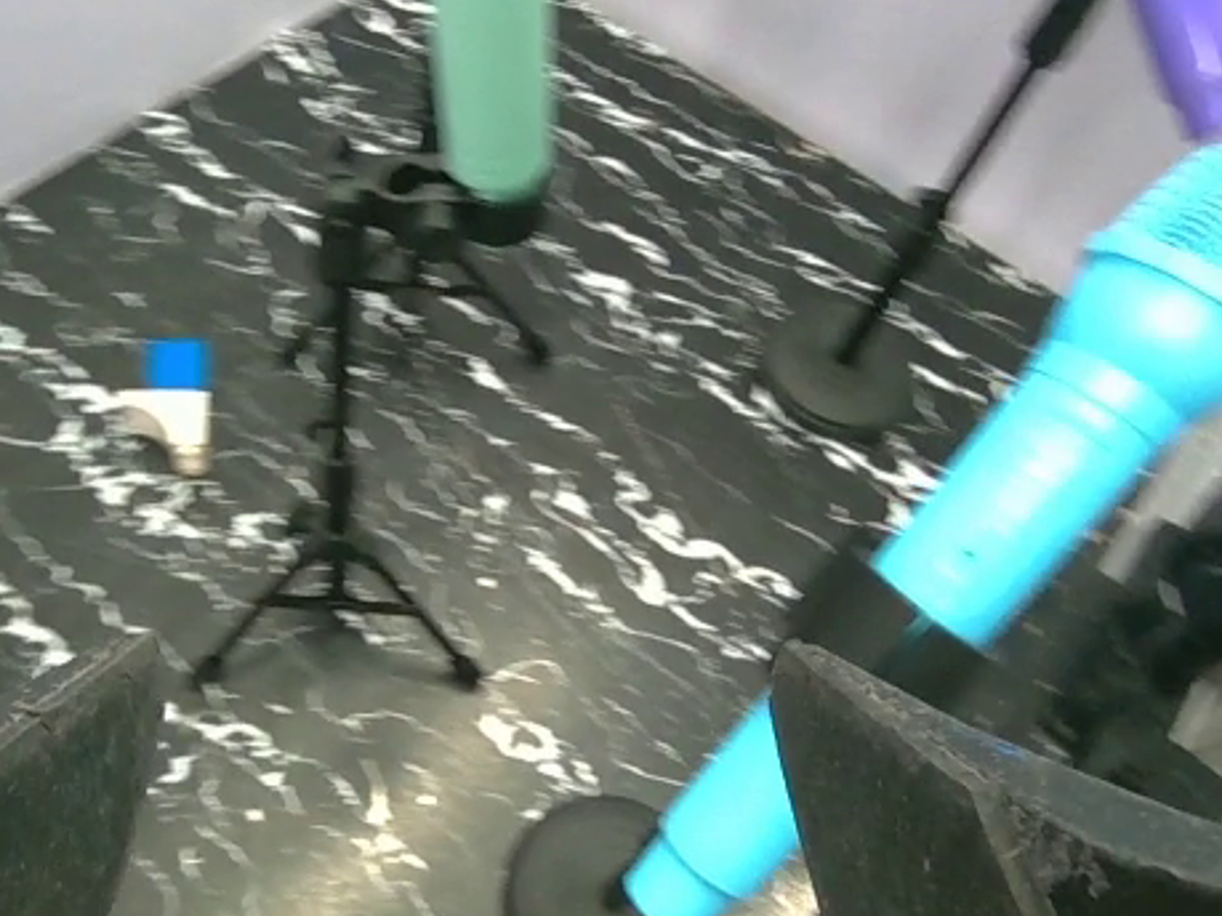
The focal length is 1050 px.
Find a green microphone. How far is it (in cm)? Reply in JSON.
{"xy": [491, 35], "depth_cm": 28.0}
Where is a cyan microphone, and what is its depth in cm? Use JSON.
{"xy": [1031, 477], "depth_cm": 24.1}
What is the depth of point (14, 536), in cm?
60.7
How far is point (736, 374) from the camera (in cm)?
73.2
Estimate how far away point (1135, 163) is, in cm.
73.2
